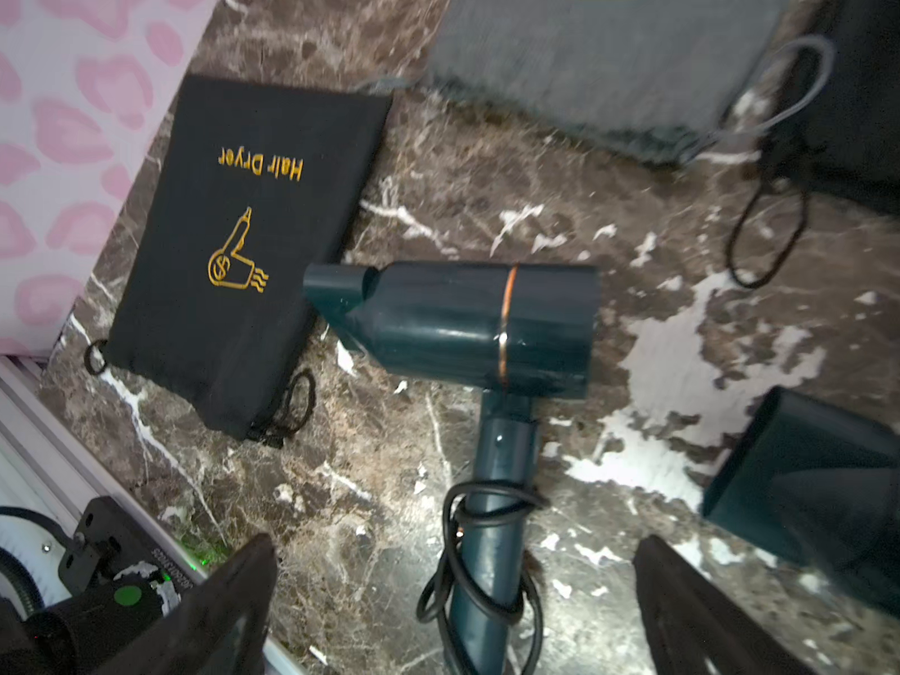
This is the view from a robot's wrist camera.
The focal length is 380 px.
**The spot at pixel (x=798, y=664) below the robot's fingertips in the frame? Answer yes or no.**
Yes.

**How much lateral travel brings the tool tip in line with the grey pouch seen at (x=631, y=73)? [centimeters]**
Right: 10.6 cm.

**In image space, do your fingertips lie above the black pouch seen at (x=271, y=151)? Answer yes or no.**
No.

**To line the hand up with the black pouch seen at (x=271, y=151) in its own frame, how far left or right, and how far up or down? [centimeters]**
Left: 14.9 cm and up: 7.8 cm.

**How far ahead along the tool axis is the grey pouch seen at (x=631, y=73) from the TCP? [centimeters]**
21.0 cm.

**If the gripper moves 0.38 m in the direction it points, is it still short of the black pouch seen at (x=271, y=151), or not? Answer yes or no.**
No.

